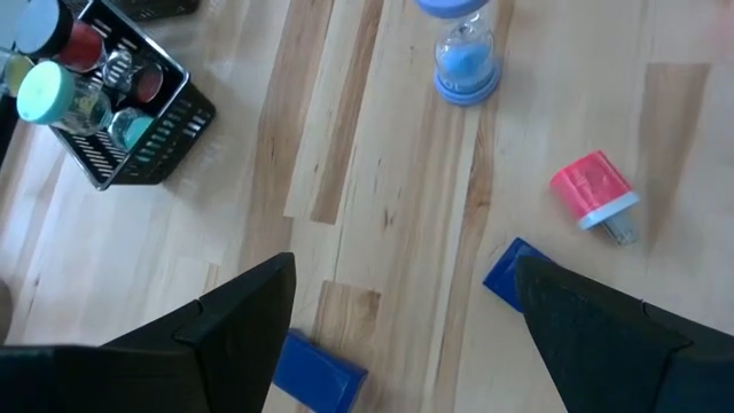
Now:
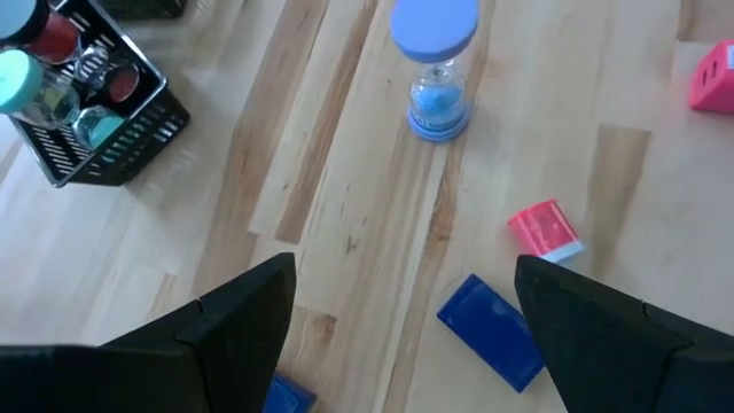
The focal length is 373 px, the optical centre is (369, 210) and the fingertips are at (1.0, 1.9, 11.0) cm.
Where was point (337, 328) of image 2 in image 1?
[382, 303]
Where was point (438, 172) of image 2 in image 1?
[472, 136]
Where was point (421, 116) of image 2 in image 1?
[449, 79]
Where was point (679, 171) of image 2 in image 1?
out of view
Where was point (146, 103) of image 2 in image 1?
[171, 101]
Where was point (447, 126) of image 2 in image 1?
[478, 87]
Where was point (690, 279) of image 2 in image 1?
out of view
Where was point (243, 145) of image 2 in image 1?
[270, 132]
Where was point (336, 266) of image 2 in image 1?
[375, 242]
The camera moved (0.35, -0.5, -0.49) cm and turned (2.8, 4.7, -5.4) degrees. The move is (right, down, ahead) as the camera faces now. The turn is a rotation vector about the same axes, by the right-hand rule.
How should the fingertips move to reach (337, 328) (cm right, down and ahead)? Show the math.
Same point in image 1: (382, 303)
Lens distortion: small
With the camera's turn undone = (382, 303) rotated by (-2.8, -4.7, 5.4) degrees = (342, 322)
Shift in y = 322 - 328 = -6 px, too small to triangulate
Depth ≈ 25.1 cm
Right of the camera = (x - centre x) * depth / focal length = (337 - 369) * 25.1 / 373 = -2.2 cm
Down from the camera = (y - centre y) * depth / focal length = (328 - 210) * 25.1 / 373 = 7.9 cm
From the fingertips = (right, down, depth) - fingertips = (-2.2, 7.9, 25.1) - (1.0, 1.9, 11.0) = (-3.2, 6.0, 14.1) cm
If I closed now, would that point be between the fingertips? no
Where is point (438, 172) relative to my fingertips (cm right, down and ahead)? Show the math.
Same point in image 1: (472, 136)
Lens distortion: small
With the camera's turn undone = (472, 136) rotated by (-2.8, -4.7, 5.4) degrees = (445, 164)
Shift in y = 164 - 172 = -8 px, too small to triangulate
Depth ≈ 26.5 cm
Right of the camera = (x - centre x) * depth / focal length = (438 - 369) * 26.5 / 373 = 4.9 cm
Down from the camera = (y - centre y) * depth / focal length = (172 - 210) * 26.5 / 373 = -2.7 cm
From the fingertips = (right, down, depth) - fingertips = (4.9, -2.7, 26.5) - (1.0, 1.9, 11.0) = (3.9, -4.6, 15.5) cm
If I closed now, would that point be between the fingertips? no
